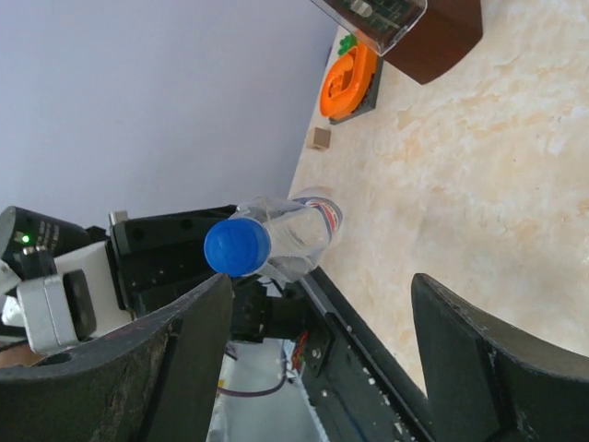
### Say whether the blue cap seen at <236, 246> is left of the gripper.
Yes.

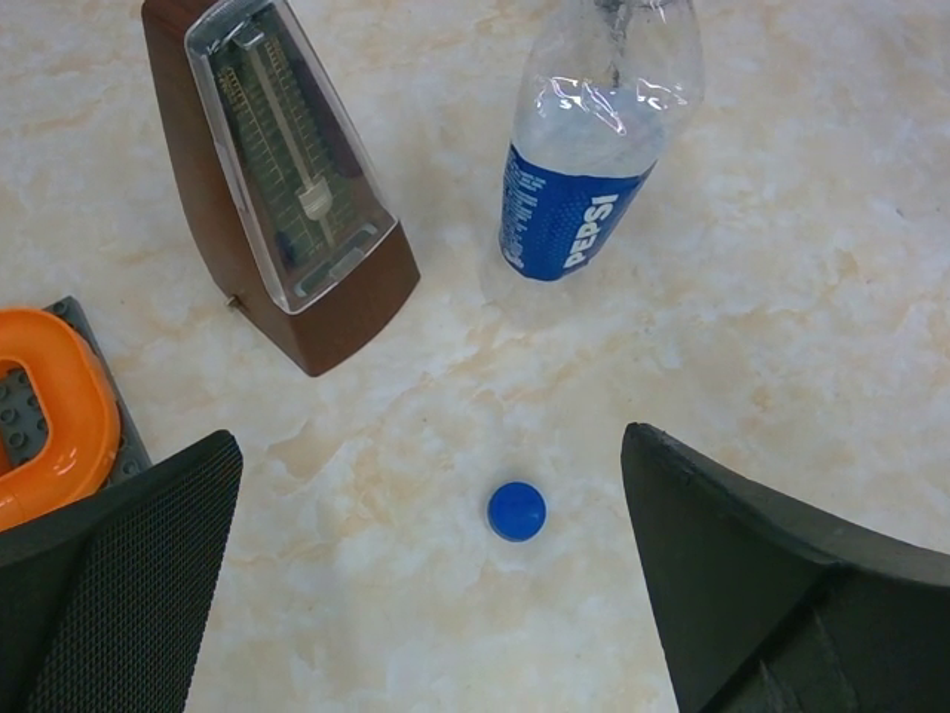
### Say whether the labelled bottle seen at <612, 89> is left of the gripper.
No.

